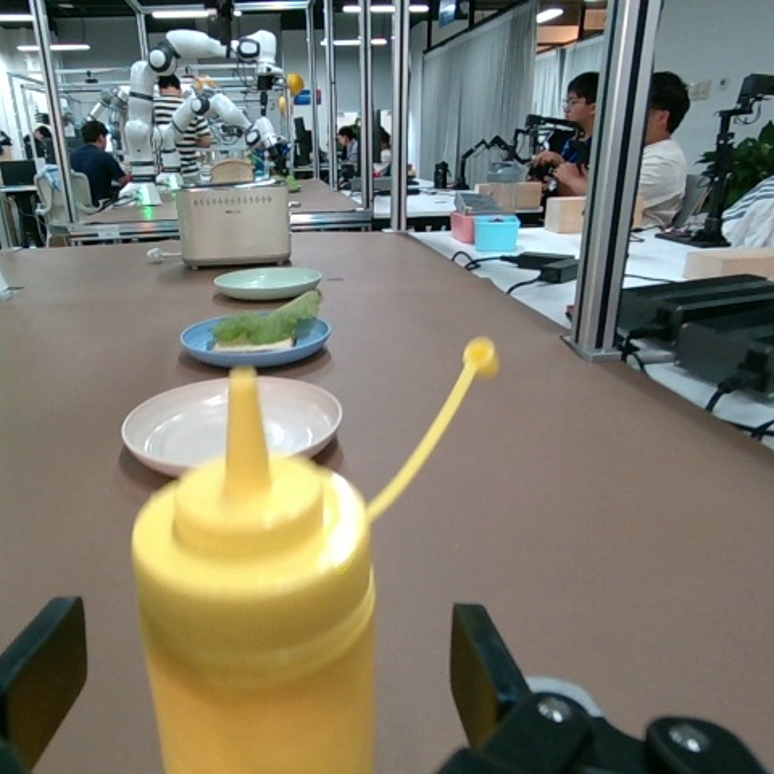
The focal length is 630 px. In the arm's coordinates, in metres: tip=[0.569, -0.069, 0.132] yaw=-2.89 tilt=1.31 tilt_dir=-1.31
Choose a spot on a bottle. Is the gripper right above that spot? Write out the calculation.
Bottle: pixel (255, 605)
Spot straight below the gripper: (274, 617)
Offset right in the picture ≈ -0.003 m
Offset up in the picture ≈ -0.012 m
Picture right, in the arm's axes = (cos(yaw), sin(yaw)) = (cos(-2.89), sin(-2.89)) = (-0.969, -0.249)
Picture up, in the arm's axes = (-sin(yaw), cos(yaw)) = (0.249, -0.969)
Move = offset right × picture right + offset up × picture up = -0.003 × (-0.969, -0.249) + (-0.012) × (0.249, -0.969) = (0.000, 0.012) m
Goal = tip + move = (0.569, -0.069) + (0.000, 0.012) = (0.569, -0.057) m
Distance to move = √(0.000² + 0.012²) = 0.012 m
Lined up (within 0.02 m)? 0.012 < 0.02, so yes
